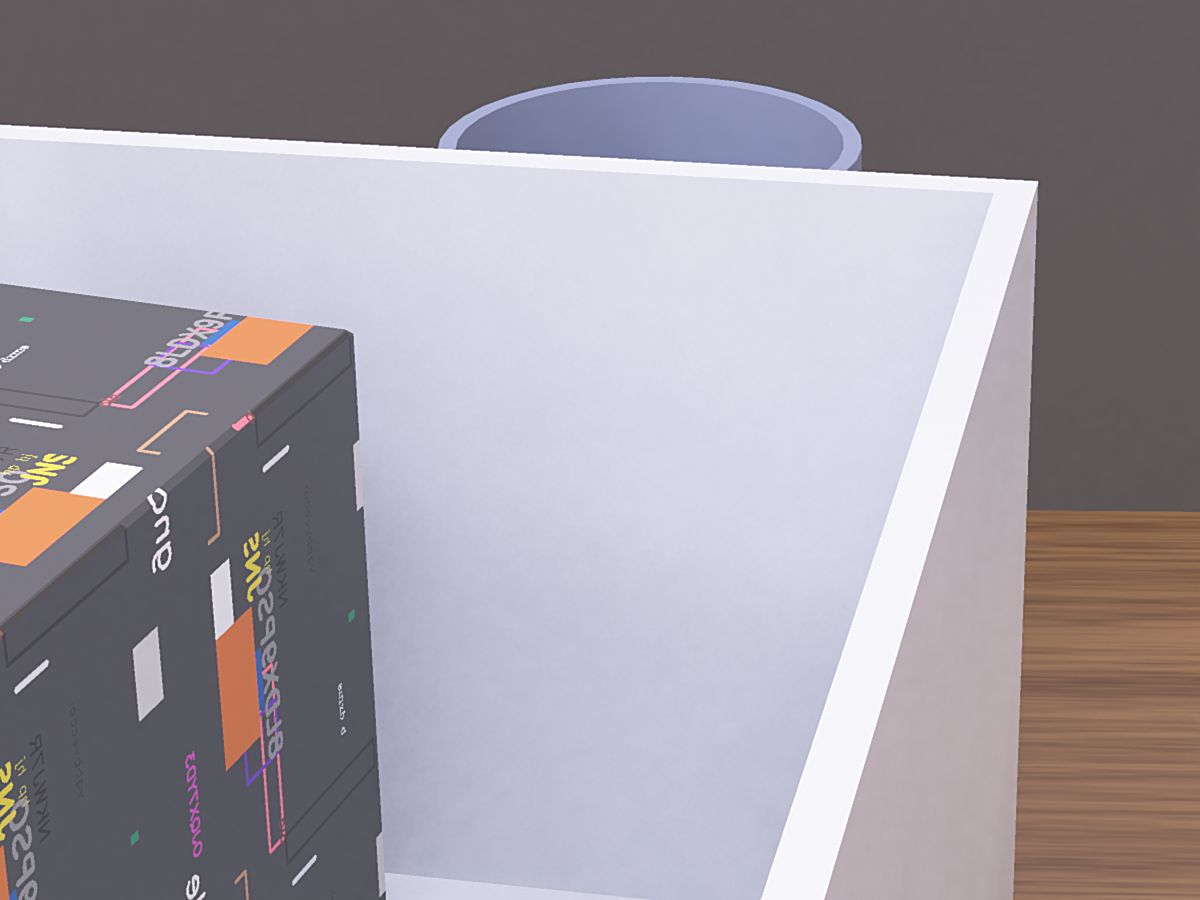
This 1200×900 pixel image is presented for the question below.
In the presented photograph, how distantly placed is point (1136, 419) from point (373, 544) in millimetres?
323

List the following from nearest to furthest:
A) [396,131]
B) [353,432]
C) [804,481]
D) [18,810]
[18,810] → [353,432] → [804,481] → [396,131]

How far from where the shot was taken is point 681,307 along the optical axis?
0.46 metres

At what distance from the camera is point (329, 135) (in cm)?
75.4

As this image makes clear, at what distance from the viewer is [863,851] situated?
0.31 m

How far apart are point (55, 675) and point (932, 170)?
16.06 inches

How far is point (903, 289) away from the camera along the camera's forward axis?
0.45m

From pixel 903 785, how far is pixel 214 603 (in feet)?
0.34

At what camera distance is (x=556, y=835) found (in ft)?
1.65

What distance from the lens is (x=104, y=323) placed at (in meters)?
0.44

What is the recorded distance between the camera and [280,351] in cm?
43.0

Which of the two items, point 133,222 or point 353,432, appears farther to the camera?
point 133,222

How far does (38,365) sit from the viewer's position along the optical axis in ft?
1.40

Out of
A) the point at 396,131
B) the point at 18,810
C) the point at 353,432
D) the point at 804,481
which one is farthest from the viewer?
the point at 396,131

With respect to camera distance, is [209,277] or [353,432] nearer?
[353,432]

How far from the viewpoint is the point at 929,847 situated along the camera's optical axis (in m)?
0.37

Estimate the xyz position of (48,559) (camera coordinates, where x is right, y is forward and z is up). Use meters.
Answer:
(-0.062, 0.376, -0.012)

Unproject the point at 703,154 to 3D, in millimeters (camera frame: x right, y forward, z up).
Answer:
(19, 596, 53)

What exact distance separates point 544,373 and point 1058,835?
4.72 inches

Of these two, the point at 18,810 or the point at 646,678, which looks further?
the point at 646,678

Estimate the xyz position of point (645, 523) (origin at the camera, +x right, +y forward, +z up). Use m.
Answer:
(0.007, 0.478, -0.011)

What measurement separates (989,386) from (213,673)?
102mm

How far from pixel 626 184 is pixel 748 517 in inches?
2.06
